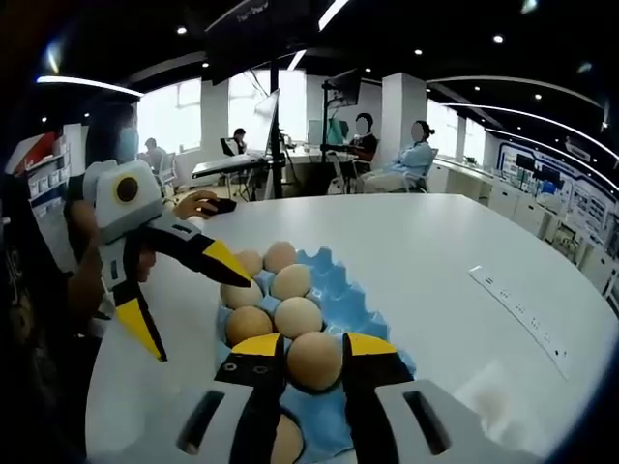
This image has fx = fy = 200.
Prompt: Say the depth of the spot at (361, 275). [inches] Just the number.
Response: 11.3

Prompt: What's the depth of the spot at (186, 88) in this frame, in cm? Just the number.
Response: 287.7

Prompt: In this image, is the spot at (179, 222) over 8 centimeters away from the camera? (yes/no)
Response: yes

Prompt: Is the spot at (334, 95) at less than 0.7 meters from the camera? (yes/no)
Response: no

